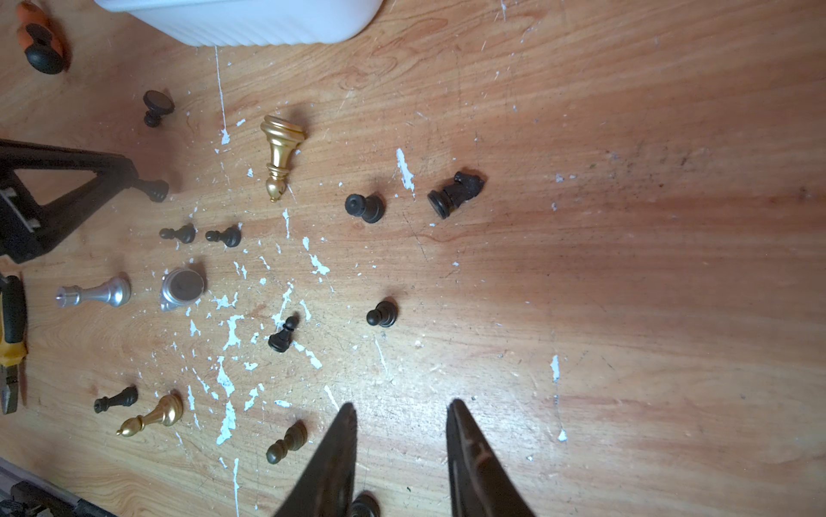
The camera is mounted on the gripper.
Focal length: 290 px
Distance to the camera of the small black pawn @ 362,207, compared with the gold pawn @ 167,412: closer.
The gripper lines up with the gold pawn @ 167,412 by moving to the left.
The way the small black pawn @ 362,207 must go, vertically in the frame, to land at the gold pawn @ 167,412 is down.
